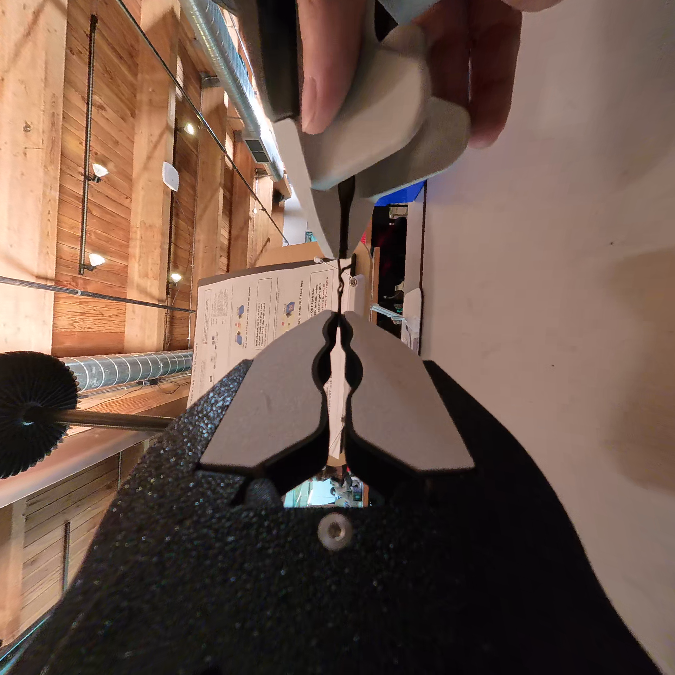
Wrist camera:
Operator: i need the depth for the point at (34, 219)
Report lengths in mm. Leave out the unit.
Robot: 2005
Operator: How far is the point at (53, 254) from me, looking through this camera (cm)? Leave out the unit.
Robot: 210.5
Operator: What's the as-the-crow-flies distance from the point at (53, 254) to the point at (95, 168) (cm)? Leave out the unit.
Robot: 109.5
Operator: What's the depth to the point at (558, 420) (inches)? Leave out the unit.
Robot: 5.1
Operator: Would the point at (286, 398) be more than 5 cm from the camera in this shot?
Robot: Yes.
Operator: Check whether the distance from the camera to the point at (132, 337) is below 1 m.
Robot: No.
